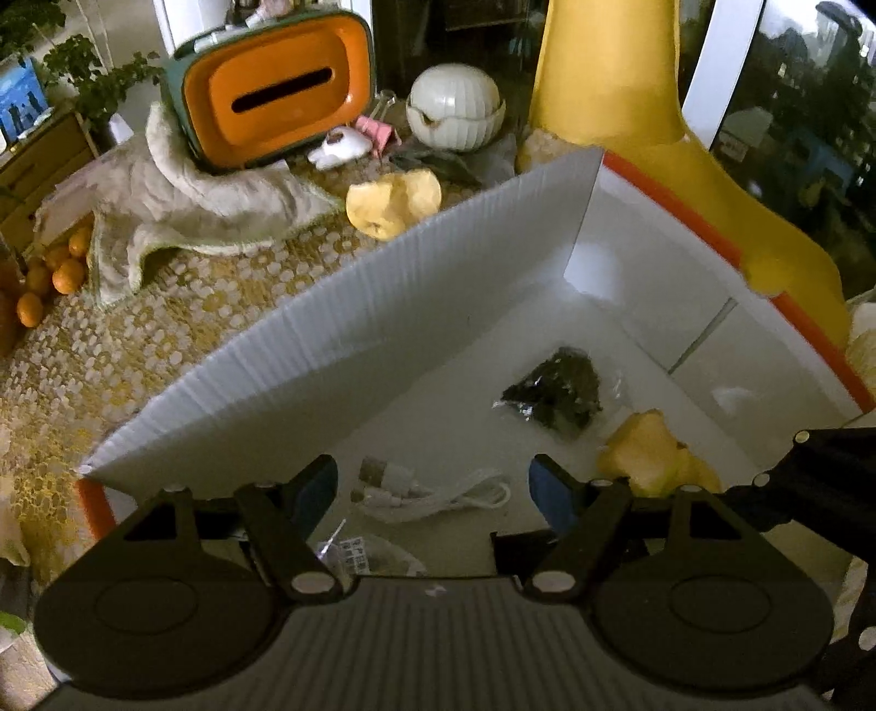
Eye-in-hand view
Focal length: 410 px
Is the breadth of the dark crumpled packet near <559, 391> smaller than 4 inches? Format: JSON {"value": true}
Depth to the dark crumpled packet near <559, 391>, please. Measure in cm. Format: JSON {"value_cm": 20.2}
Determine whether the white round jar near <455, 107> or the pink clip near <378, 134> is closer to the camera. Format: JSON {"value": "white round jar"}
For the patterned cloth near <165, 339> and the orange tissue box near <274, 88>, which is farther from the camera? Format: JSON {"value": "orange tissue box"}
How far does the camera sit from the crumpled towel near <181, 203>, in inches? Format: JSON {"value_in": 10.9}
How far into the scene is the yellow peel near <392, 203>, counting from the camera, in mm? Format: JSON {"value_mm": 258}
